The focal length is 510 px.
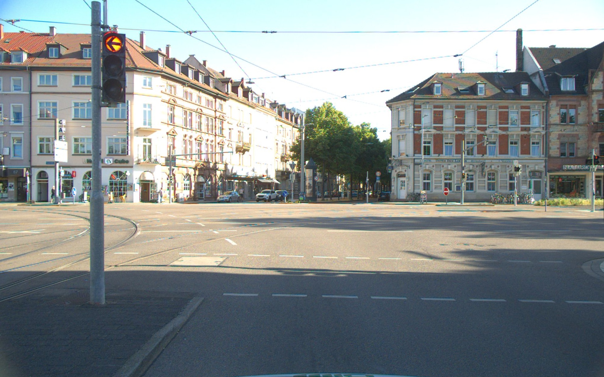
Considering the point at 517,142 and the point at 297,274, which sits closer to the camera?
the point at 297,274

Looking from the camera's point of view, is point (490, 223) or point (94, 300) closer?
point (94, 300)

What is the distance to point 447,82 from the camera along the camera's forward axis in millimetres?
61001

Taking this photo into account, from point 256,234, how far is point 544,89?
53.3 metres

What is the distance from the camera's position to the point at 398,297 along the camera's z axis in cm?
705

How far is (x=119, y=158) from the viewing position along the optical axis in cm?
5713

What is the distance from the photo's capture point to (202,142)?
69.5m

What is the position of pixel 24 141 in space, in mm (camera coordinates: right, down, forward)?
(-31715, -4711, 56982)

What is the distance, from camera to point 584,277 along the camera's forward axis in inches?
350

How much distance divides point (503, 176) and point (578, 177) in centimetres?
931

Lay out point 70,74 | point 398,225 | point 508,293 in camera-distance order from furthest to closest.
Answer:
point 70,74 → point 398,225 → point 508,293

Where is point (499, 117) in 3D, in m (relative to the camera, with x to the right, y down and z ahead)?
(22.05, -7.38, 58.15)

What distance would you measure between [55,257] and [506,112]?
5630 cm

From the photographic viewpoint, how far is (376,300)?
680 centimetres

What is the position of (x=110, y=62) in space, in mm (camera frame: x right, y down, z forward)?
(-2338, -1396, 6058)

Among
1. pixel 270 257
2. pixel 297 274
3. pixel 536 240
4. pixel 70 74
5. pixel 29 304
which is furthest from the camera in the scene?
pixel 70 74

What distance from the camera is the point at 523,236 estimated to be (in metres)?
15.6

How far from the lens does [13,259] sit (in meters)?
10.1

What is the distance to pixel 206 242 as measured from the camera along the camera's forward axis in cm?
1288

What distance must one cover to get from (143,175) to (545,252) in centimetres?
5126

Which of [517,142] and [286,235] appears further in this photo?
[517,142]

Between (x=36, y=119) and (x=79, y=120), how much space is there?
4.79 meters

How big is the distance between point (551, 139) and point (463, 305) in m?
58.1
